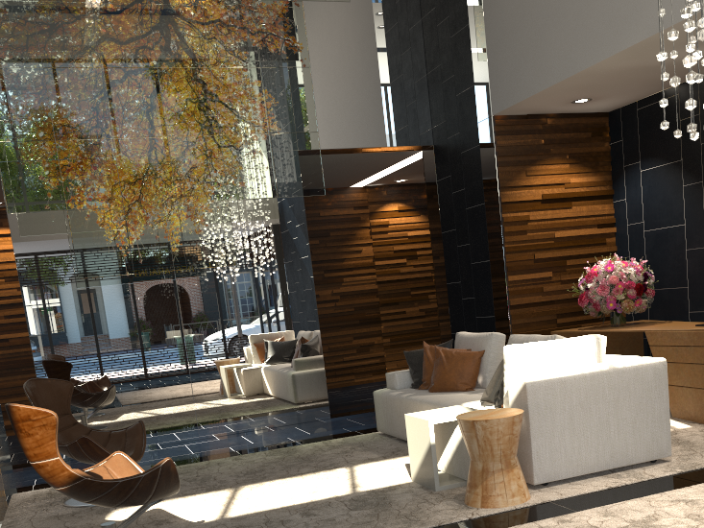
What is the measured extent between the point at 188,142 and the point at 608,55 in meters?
3.57

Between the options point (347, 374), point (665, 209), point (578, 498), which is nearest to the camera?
point (578, 498)

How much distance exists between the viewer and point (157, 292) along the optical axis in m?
8.39

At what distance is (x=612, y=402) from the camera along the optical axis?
495 cm

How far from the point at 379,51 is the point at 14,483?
18.5 ft

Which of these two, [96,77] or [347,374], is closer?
[96,77]

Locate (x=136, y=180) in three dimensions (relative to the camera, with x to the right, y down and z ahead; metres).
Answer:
(-1.83, -0.68, 7.52)

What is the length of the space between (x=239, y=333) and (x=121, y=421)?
4.80 ft

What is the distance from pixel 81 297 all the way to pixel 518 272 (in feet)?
13.8

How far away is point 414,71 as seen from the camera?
371 inches

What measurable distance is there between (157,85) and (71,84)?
691mm

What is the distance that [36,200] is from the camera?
7255 millimetres

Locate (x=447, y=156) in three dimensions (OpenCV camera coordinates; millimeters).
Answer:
(1018, -1108, 9143)

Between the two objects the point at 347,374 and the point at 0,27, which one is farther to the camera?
the point at 347,374

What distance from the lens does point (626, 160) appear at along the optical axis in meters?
8.29

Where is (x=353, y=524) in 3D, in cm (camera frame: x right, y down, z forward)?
(0, 144, 447)

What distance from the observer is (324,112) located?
357 inches

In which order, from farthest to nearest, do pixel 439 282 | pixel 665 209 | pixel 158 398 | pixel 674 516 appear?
pixel 439 282, pixel 158 398, pixel 665 209, pixel 674 516

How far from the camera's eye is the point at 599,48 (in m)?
6.52

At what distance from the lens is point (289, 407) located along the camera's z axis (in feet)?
28.6

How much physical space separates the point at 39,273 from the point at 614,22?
5.43 m

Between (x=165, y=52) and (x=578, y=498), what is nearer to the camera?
(x=578, y=498)

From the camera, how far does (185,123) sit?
769cm
